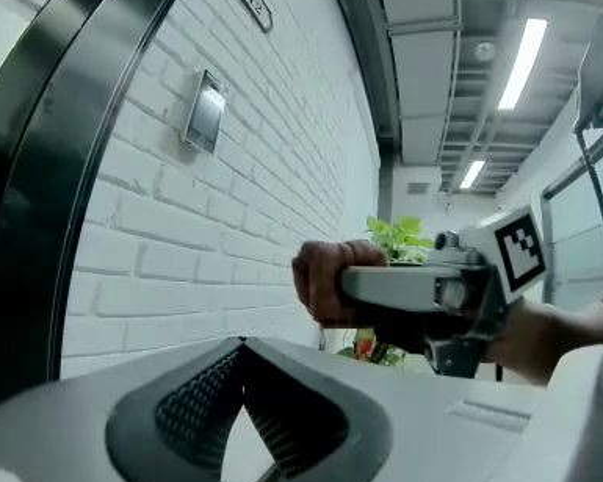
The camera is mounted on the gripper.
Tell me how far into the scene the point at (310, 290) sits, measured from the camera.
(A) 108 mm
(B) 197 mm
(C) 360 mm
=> B
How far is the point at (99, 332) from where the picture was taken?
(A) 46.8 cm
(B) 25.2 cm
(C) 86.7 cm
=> B
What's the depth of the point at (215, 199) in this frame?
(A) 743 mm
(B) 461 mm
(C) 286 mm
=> B
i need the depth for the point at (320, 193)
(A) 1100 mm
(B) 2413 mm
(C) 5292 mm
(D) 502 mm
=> A
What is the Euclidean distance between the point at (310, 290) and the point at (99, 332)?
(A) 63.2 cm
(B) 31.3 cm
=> B
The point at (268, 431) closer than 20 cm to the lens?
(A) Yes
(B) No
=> A
